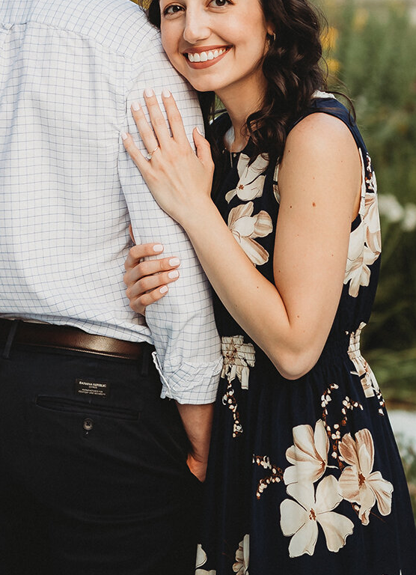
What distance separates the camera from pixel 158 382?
1.86 metres

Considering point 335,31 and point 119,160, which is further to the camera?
point 335,31

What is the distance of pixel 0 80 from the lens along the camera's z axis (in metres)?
1.78

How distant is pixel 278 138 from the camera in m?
1.88

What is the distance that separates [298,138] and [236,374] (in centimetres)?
46

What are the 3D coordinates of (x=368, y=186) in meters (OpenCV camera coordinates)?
(0.30, -0.19, 1.96)

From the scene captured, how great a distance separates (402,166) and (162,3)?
15.7 ft

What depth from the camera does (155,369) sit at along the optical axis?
186 centimetres

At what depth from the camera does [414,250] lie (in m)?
6.26

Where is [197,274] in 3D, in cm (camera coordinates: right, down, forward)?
(-2, -2, 182)

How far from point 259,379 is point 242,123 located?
48 centimetres

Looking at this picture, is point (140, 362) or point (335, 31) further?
point (335, 31)

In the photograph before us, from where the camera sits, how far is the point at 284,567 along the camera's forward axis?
191cm

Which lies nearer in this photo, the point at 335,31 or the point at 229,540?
the point at 229,540

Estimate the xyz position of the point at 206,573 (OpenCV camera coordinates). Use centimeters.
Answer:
(0, 53, 200)

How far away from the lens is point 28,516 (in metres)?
2.00

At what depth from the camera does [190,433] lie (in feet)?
6.37

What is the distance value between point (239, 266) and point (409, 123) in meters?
5.47

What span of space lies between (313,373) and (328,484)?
0.20 meters

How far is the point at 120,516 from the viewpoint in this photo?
186cm

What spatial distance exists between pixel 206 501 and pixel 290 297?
1.42 feet
